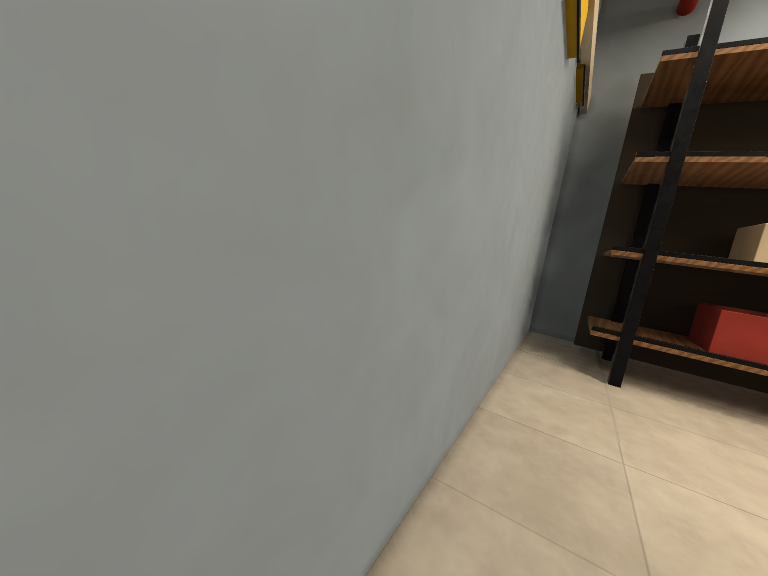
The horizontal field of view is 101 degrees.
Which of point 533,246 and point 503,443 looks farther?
point 533,246

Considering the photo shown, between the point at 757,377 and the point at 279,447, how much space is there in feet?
11.030

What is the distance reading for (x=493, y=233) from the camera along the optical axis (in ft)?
3.710

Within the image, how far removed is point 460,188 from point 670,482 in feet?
4.666

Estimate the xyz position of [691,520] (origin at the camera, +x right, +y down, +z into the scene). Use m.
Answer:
(1.011, 0.764, 1.046)

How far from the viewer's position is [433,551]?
82.2 centimetres

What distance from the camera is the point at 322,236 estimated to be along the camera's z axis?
0.388 meters

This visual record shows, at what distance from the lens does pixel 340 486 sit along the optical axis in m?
0.554

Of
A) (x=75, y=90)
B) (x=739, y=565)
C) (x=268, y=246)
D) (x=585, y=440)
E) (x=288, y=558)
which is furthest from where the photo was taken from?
(x=585, y=440)

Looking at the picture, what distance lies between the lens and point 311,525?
0.500m

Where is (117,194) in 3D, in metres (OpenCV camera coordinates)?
(-0.178, -0.062, 0.212)

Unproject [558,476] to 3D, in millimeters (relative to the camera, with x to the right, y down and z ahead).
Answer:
(641, 692, 1168)

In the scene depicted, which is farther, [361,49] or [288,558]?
[288,558]

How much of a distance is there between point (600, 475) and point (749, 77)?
8.262ft

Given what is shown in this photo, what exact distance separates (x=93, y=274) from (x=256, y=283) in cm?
12.7

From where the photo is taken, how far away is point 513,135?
3.573ft

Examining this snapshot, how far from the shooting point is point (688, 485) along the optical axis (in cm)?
121.9

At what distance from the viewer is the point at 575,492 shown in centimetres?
110.0

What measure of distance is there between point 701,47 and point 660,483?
89.98 inches

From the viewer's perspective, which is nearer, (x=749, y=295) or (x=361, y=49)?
(x=361, y=49)

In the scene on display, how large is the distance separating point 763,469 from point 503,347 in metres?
1.165

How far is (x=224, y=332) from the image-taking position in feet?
0.988

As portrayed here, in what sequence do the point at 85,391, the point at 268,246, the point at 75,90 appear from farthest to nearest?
the point at 268,246, the point at 85,391, the point at 75,90
